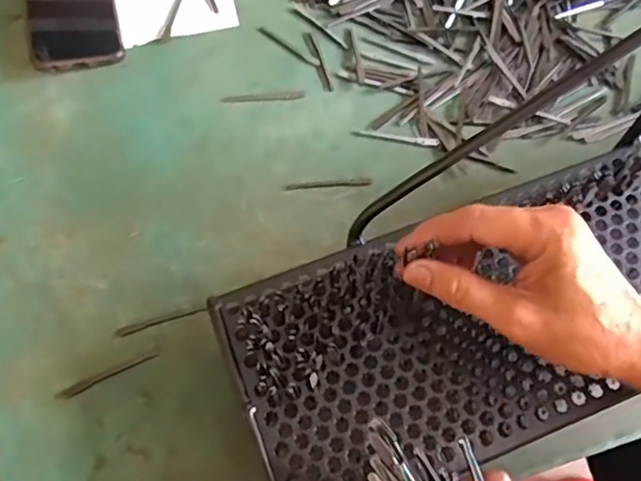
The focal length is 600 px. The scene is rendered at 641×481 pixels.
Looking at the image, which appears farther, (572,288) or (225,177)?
(225,177)

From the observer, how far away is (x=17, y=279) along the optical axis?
449 millimetres

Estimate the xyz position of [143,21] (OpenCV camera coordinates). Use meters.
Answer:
(-0.157, -0.195, 0.535)

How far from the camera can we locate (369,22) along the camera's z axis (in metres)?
0.538

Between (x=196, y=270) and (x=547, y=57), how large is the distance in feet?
1.147

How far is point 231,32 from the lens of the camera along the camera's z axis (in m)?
0.540

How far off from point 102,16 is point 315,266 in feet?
1.058

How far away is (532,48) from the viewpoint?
0.519 metres

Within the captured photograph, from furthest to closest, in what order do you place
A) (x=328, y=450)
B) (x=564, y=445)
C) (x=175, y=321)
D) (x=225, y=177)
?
(x=225, y=177)
(x=175, y=321)
(x=564, y=445)
(x=328, y=450)

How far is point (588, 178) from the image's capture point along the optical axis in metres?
0.383

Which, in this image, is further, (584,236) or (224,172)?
(224,172)

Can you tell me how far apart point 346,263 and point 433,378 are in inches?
3.40

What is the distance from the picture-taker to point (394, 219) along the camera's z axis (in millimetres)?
468

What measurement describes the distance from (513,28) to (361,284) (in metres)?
0.302

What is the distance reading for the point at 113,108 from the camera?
50.7 cm

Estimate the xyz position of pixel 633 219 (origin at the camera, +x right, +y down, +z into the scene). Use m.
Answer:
(0.202, -0.014, 0.386)

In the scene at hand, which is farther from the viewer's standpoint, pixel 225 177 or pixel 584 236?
pixel 225 177

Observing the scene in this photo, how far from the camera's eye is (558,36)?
20.53 inches

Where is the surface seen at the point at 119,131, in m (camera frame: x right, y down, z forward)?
(-0.166, -0.090, 0.499)

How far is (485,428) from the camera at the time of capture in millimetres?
334

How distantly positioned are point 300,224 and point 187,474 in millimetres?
189

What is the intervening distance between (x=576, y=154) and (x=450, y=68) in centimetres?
12.7

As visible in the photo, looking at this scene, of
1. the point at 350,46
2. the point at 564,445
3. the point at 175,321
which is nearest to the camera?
the point at 564,445
